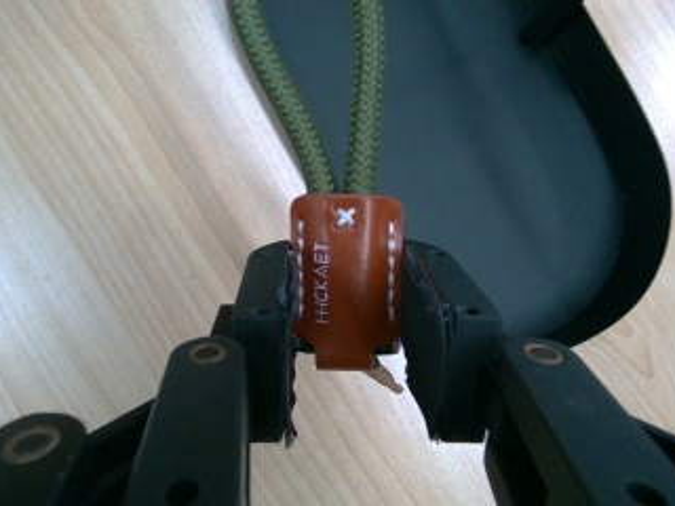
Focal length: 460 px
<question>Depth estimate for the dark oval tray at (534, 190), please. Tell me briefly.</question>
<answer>Its depth is about 25.7 cm.</answer>
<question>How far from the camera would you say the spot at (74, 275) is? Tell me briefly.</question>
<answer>The depth is 22.6 cm.</answer>
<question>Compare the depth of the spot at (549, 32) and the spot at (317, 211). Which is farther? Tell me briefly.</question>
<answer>The spot at (549, 32) is more distant.</answer>
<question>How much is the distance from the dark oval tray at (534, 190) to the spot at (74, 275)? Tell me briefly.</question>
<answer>approx 24.8 cm</answer>
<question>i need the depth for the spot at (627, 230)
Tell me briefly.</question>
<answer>Looks like 25.9 cm.</answer>
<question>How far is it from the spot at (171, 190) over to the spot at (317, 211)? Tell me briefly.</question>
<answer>That's roughly 16.6 cm.</answer>
